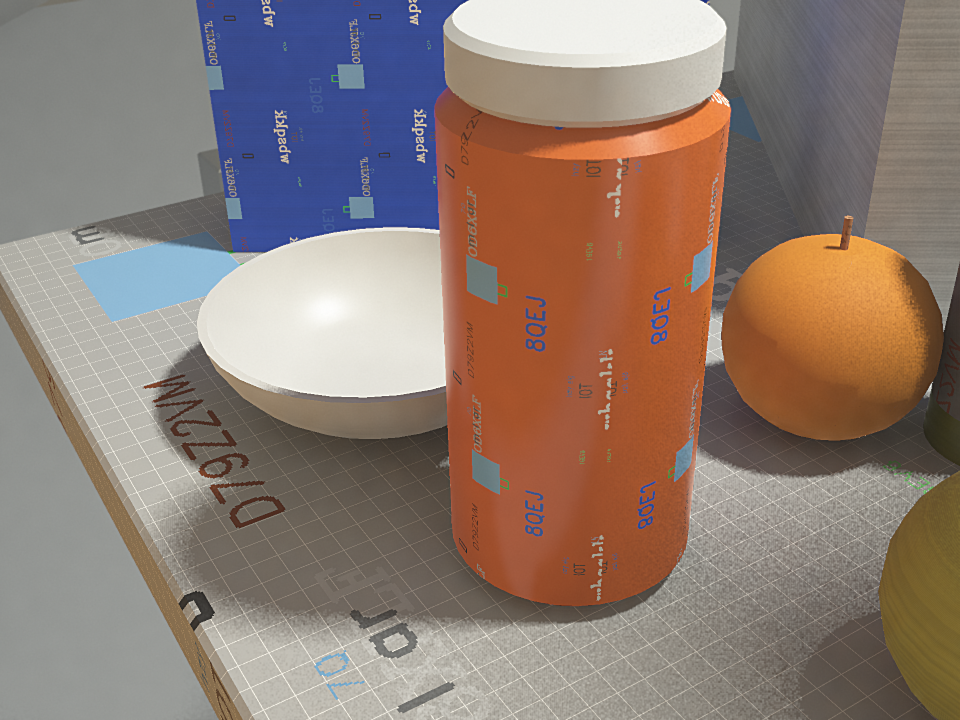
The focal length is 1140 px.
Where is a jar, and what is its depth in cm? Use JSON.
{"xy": [577, 284], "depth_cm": 24.4}
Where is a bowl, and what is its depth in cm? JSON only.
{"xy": [336, 333], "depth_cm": 41.4}
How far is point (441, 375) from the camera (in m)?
0.39
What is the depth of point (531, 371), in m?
0.26
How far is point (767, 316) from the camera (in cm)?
33.6
